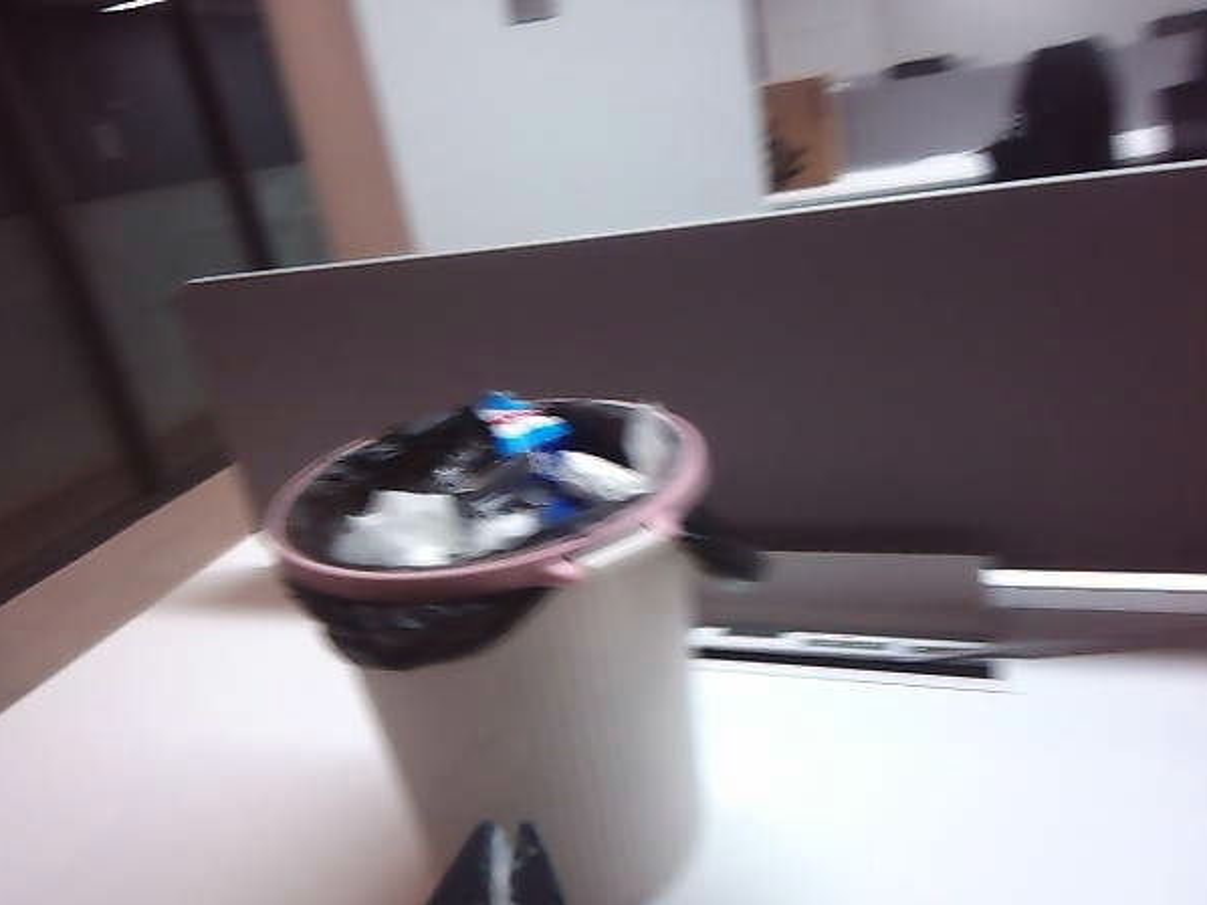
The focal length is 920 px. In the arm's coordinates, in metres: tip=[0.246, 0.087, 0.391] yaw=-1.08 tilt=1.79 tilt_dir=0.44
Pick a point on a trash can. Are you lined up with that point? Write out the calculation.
Trash can: at (533, 685)
Spot straight below the gripper: below the image
Offset right in the image ≈ -0.056 m
Offset up in the image ≈ 0.327 m
Image right, in the arm's axes = (cos(yaw), sin(yaw)) = (cos(-1.08), sin(-1.08)) = (0.471, -0.882)
Image up, in the arm's axes = (-sin(yaw), cos(yaw)) = (0.882, 0.471)
Move = offset right * image right + offset up * image up = -0.056 * (0.471, -0.882) + 0.327 * (0.882, 0.471) = (0.262, 0.203) m
New position = tip + move = (0.246, 0.087) + (0.262, 0.203) = (0.508, 0.290) m
Distance to move = sqrt(0.262^2 + 0.203^2) = 0.331 m
Lined up (within 0.02 m)? 0.331 >= 0.02, so no
